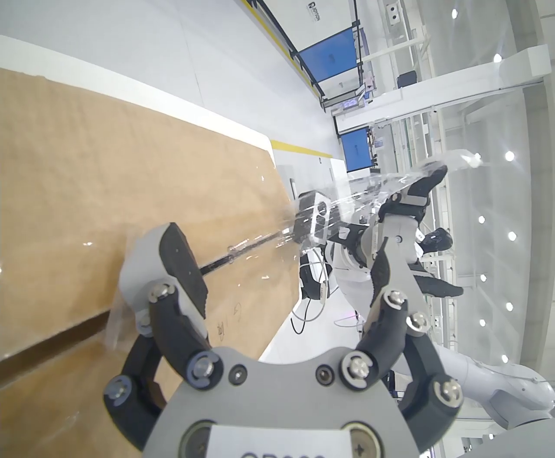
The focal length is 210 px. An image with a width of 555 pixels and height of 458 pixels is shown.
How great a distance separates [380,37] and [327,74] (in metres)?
3.563

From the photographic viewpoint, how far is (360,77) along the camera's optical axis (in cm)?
460.3

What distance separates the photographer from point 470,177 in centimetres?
681.1

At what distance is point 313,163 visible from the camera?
11.433 feet

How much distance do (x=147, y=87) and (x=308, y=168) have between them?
2.991 meters

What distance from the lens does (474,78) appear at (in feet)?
16.528

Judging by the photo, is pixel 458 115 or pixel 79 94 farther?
pixel 458 115

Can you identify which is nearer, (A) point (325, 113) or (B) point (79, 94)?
(B) point (79, 94)

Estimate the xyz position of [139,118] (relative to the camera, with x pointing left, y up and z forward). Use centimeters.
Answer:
(9.5, 7.3, 13.2)

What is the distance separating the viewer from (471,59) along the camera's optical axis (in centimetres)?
550.9

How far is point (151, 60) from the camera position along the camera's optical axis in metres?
0.963

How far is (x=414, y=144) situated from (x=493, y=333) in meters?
7.466

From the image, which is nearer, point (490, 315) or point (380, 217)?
point (380, 217)

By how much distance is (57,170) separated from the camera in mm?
91

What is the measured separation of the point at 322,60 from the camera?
3.581 meters

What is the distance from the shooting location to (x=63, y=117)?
93 mm

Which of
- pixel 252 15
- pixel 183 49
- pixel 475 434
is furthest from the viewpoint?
pixel 475 434

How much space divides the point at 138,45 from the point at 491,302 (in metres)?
10.200

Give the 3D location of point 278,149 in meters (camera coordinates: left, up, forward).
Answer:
(0.058, 0.876, 2.277)

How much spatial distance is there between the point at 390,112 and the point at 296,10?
4.904 m

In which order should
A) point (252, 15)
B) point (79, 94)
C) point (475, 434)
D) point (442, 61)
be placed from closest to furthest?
1. point (79, 94)
2. point (252, 15)
3. point (475, 434)
4. point (442, 61)

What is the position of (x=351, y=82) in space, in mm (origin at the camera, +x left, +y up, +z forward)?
(-1605, 3504, 4837)

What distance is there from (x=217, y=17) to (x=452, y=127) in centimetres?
863.9
